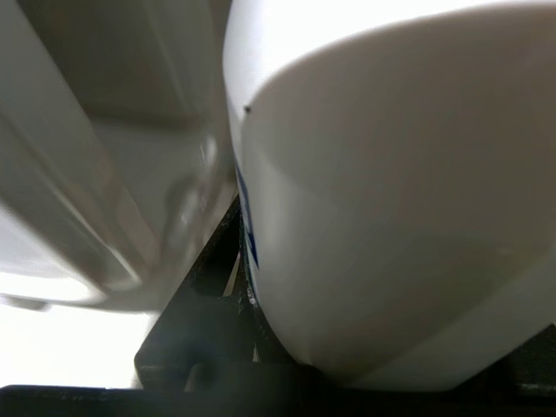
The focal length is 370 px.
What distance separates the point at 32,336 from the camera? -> Looks like 16.1 centimeters.
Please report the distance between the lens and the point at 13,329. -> About 16.2 centimeters from the camera.
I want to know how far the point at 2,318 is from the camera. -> Estimated at 16.3 centimeters.
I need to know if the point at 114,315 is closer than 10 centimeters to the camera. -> No.
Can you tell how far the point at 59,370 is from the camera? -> Roughly 15.7 centimeters.
